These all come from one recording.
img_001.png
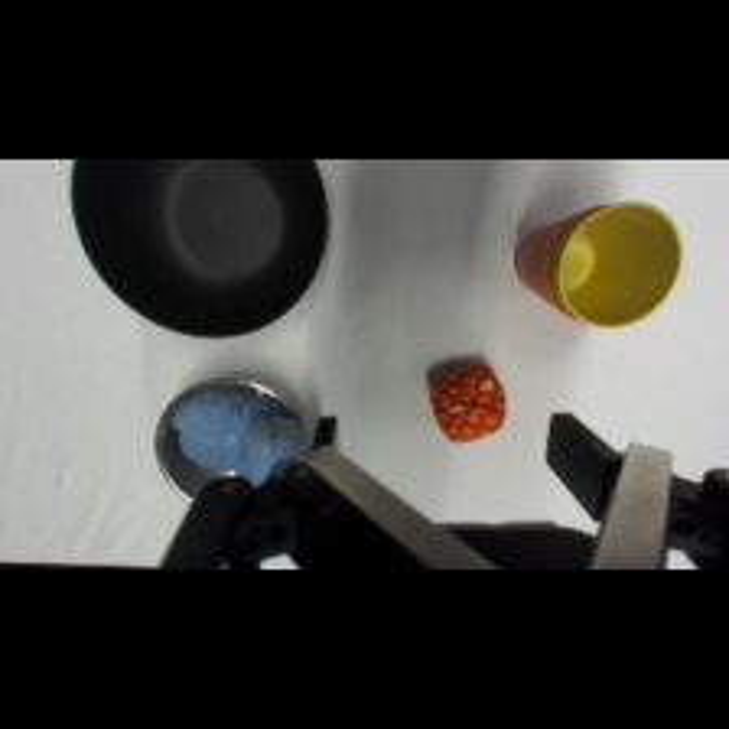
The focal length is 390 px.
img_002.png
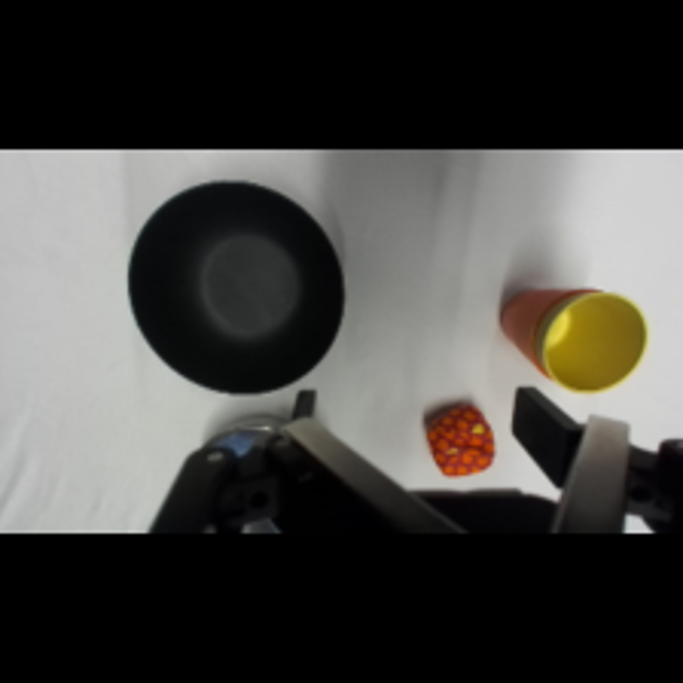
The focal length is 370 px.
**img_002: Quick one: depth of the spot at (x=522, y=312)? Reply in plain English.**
Maybe 31.9 cm.

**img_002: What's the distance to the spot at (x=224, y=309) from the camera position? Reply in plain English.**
About 36.3 cm.

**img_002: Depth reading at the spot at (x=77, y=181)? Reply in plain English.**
I'd say 33.6 cm.

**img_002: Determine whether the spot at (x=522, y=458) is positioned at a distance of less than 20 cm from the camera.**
no

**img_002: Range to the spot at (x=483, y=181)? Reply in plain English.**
Roughly 34.4 cm from the viewpoint.

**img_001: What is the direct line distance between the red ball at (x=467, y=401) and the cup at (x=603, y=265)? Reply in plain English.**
That's roughly 15.3 cm.

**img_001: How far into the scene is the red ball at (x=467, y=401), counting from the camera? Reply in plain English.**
Estimated at 32.4 cm.

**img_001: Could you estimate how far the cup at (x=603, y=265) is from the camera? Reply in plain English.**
I'd say 31.4 cm.

